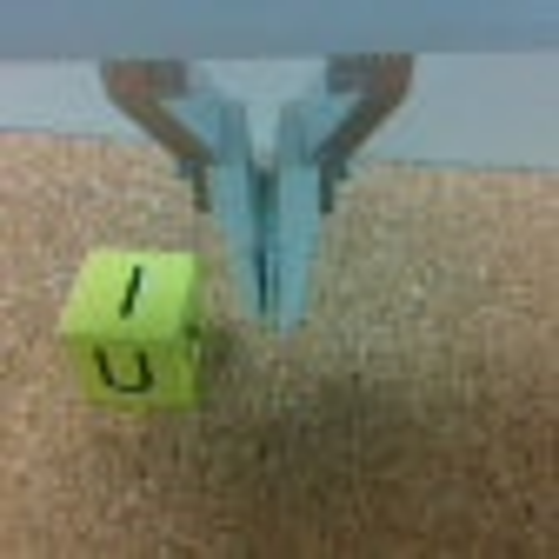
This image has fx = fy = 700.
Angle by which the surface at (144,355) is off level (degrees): 89
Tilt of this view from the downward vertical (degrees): 42
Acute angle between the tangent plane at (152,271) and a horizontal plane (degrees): 2
